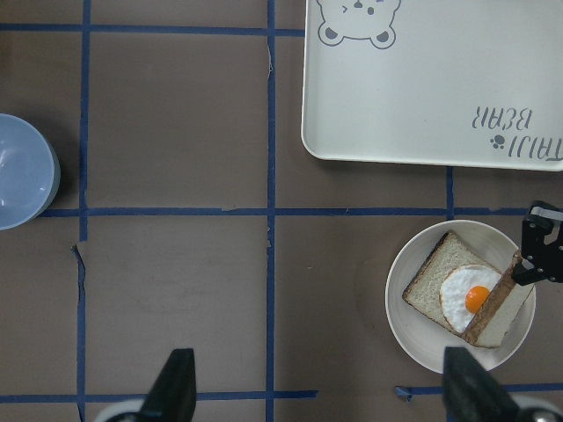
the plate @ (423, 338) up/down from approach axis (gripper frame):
149 millimetres down.
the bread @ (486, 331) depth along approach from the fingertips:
333 millimetres.
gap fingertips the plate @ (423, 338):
423 millimetres.
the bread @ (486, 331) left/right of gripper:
Right.
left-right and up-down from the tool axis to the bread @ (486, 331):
235 millimetres right / 128 millimetres down.
